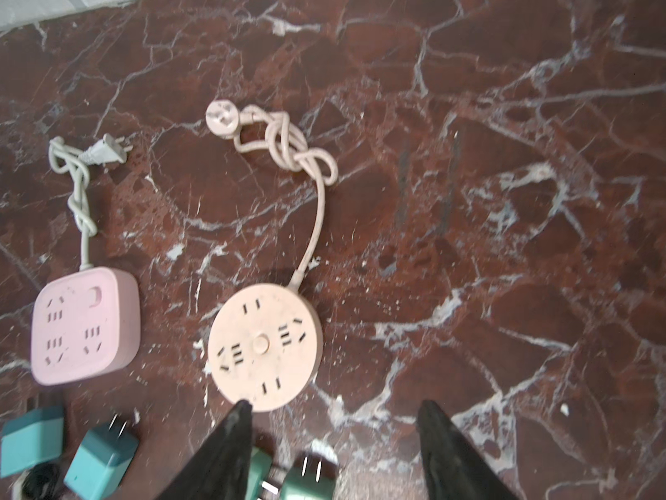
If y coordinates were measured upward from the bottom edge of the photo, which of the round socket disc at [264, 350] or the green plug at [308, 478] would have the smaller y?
the green plug
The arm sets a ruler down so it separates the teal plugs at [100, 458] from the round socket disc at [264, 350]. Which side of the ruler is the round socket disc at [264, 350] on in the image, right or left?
right
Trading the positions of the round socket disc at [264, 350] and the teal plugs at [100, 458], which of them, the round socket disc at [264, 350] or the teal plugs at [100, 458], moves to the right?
the teal plugs
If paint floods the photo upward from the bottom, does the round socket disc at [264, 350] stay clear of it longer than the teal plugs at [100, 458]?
yes
